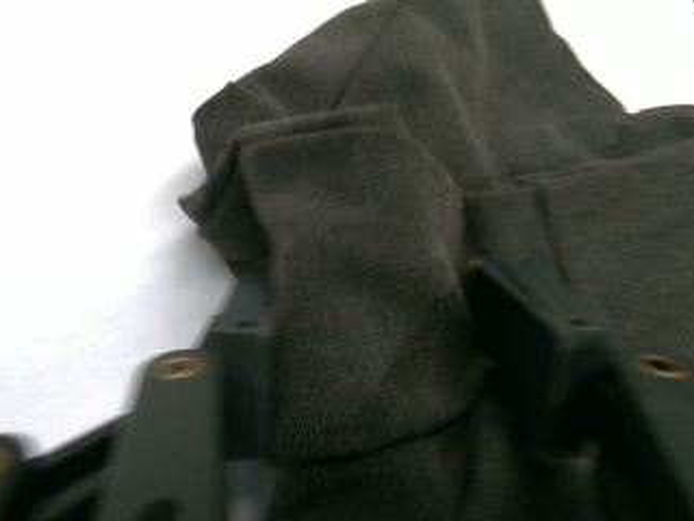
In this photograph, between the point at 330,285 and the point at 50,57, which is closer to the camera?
the point at 330,285

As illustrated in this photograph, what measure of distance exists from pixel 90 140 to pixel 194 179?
3.5 cm

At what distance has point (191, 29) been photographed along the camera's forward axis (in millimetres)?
174

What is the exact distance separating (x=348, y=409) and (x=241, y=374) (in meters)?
0.022

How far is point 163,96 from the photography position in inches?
6.06

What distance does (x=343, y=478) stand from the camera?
0.288ft

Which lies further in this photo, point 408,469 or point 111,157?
point 111,157

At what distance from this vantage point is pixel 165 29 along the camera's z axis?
0.170m

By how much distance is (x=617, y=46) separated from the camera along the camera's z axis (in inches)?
11.00

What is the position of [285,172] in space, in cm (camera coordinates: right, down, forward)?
(-1.4, -1.9, 10.3)

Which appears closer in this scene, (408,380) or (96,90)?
(408,380)

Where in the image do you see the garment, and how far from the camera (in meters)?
(365, 283), 0.095 meters

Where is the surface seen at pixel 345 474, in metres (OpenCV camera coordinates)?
(0.000, 0.040, 0.088)

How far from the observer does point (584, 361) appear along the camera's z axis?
0.245 feet

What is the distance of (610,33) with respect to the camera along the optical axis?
11.30 inches

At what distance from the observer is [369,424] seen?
8.8 cm
